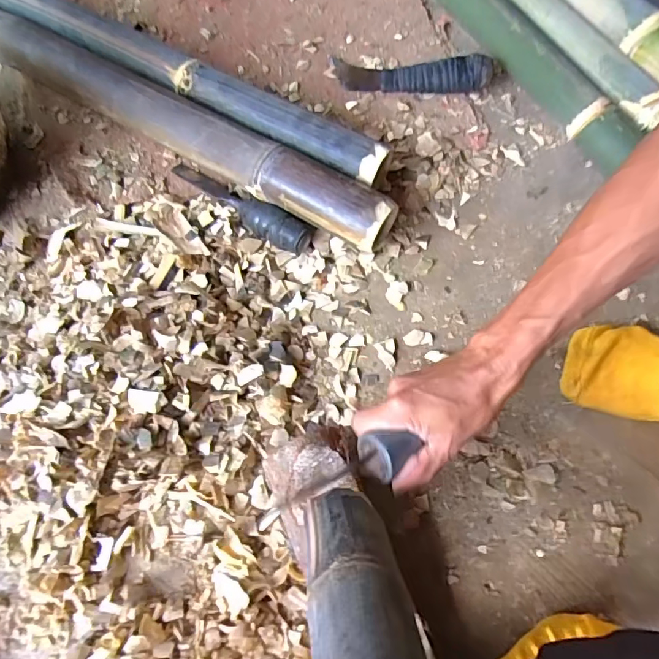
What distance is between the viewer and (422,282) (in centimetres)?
53.0

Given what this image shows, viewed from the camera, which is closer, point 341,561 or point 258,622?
point 341,561

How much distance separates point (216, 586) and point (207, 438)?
0.12 meters

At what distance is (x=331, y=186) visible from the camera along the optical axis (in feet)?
1.59

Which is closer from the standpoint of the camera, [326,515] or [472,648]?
[326,515]

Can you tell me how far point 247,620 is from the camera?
0.41 metres

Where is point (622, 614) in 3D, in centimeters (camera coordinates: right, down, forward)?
(24.6, 23.8, 43.1)

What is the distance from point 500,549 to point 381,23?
0.66 m

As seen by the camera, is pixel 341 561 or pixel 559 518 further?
pixel 559 518

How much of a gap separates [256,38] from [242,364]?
466mm

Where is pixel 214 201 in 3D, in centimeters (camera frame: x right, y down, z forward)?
(-13.3, -14.9, 55.0)

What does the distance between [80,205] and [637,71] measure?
2.164 ft

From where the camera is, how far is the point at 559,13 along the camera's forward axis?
0.59 metres

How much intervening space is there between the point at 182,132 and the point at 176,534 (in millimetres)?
412

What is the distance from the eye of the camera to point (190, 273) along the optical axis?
50.9 cm

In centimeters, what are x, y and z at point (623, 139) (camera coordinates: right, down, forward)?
(32.6, -21.2, 53.7)

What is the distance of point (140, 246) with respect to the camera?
1.754 ft

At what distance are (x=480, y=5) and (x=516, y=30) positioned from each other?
6.4cm

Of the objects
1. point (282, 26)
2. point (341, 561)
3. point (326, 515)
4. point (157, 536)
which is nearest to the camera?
point (341, 561)

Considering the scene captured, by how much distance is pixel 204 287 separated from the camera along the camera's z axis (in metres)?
0.50

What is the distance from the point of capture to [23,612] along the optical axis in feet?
1.35

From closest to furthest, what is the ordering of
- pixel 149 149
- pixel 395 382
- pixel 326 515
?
pixel 326 515 < pixel 395 382 < pixel 149 149

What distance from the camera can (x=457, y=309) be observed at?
1.711 ft
